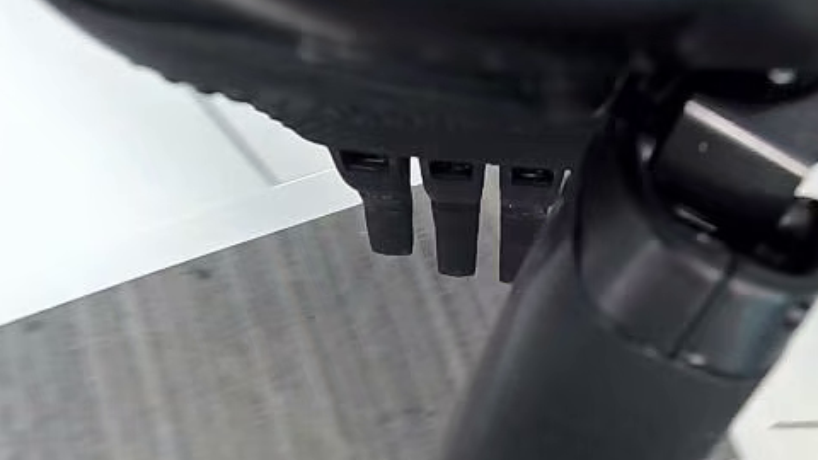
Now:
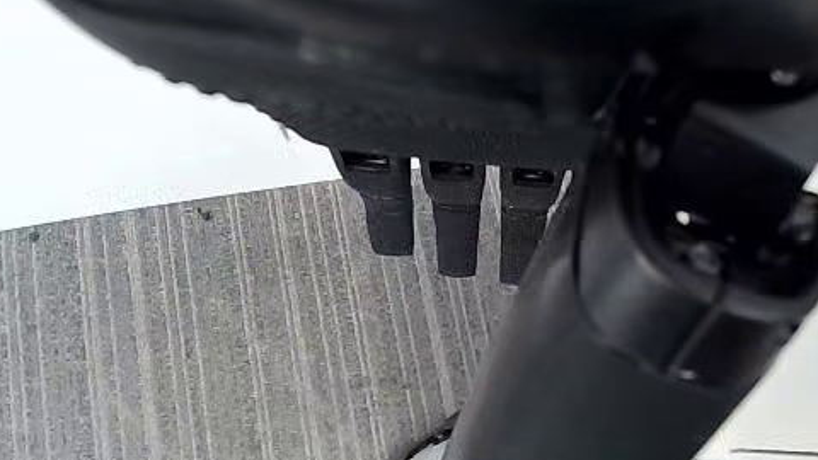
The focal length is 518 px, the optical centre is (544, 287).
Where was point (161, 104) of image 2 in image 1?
[136, 171]
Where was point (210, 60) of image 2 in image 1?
on the gripper
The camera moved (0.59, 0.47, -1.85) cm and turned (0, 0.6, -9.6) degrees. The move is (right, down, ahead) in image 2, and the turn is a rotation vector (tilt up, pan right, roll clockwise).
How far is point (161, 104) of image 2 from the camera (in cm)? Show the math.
Same point in image 1: (136, 171)
Lens distortion: small
Corrected for the turn = (136, 171) rotated by (0, -0.6, 9.6) degrees = (153, 103)
Parallax in x = 153 - 161 = -8 px, too small to triangulate
Estimated depth: about 51.4 cm
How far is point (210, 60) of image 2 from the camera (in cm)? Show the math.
Same point in image 1: it moves with the camera, so can't triangulate
Estimated depth: about 5.1 cm
